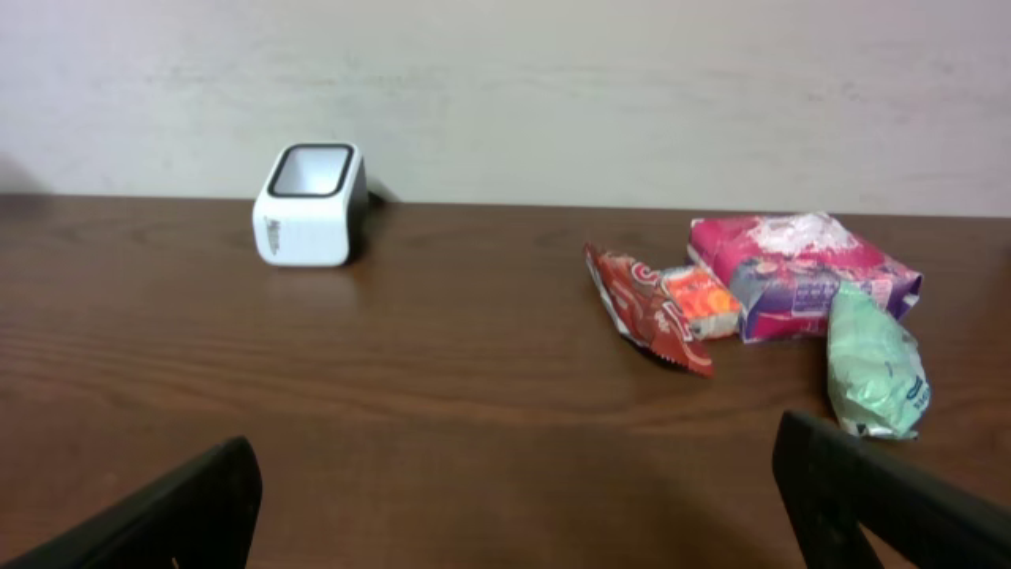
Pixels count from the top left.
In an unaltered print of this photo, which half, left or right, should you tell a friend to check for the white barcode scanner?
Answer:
left
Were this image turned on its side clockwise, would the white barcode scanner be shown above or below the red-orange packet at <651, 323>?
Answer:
above
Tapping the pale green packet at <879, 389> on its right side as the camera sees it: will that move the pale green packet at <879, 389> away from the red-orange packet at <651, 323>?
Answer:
no
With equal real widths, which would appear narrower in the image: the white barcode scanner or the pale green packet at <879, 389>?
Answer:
the white barcode scanner
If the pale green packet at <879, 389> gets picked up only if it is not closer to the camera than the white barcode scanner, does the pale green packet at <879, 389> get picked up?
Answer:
no
